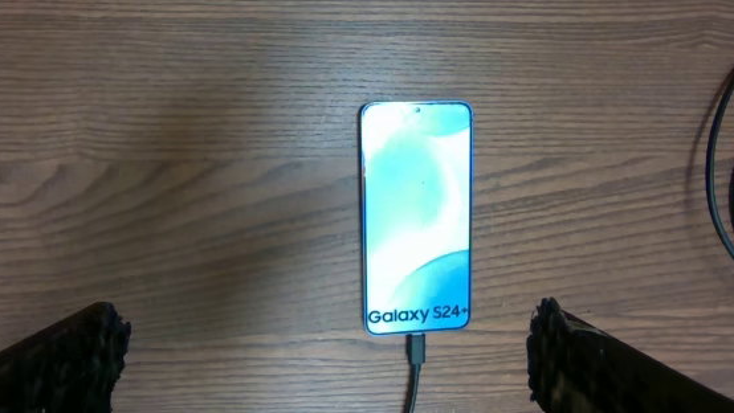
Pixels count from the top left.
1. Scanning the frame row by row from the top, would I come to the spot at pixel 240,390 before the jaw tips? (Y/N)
N
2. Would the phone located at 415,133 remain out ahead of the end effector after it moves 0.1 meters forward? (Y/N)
Y
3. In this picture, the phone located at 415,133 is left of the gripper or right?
right
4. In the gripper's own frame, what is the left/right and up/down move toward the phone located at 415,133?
0.055 meters right and 0.028 meters down
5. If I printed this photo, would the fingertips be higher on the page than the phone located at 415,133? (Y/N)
N
